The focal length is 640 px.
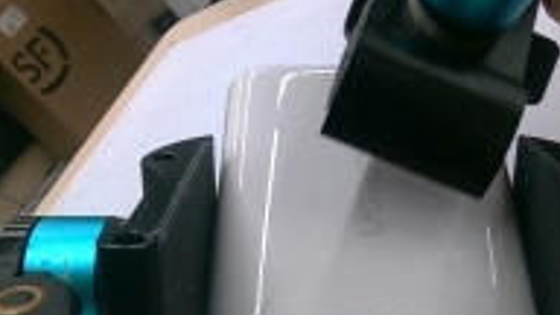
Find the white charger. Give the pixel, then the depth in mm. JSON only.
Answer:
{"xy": [371, 231], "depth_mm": 88}

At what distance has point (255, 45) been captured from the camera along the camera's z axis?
0.527 meters

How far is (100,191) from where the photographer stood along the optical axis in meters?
0.500

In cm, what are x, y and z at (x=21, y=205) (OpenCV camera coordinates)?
(-112.3, 21.2, 281.0)

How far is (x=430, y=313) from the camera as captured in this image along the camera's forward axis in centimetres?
8.2

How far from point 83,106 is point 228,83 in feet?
8.229

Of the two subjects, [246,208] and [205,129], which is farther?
[205,129]

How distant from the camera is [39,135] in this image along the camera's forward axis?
2908mm

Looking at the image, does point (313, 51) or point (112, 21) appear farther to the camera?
point (112, 21)

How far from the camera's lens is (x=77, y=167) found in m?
0.604

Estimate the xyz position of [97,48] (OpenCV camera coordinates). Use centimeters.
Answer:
(-83.5, -50.2, 298.0)

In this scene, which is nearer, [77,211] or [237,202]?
[237,202]

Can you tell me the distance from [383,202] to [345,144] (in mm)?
11

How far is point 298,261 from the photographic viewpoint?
0.281 feet

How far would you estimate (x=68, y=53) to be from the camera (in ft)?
9.412

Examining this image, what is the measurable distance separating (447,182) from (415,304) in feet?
0.066

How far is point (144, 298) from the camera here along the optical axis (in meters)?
0.074

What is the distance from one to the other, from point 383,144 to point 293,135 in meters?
0.014
